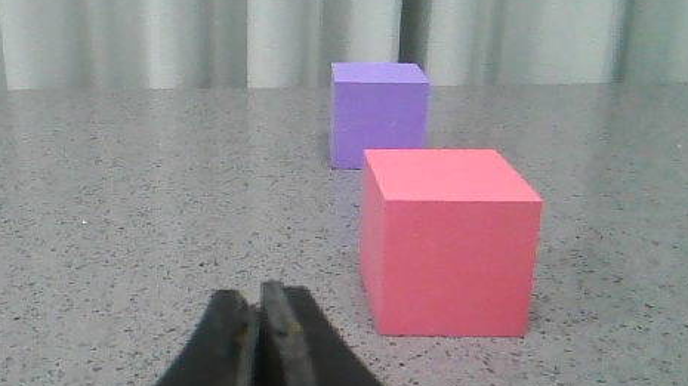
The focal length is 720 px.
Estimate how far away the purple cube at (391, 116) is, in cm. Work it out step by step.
Actual size: about 6.3 cm
Endpoints: (330, 116), (428, 116)
Apparent size = 428 - 330 = 98 px
Distance = focal length * actual size / apparent size = 720 * 6.3 / 98 = 46.3 cm
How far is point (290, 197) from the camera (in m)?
0.44
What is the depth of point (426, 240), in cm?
28.2
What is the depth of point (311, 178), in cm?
46.8
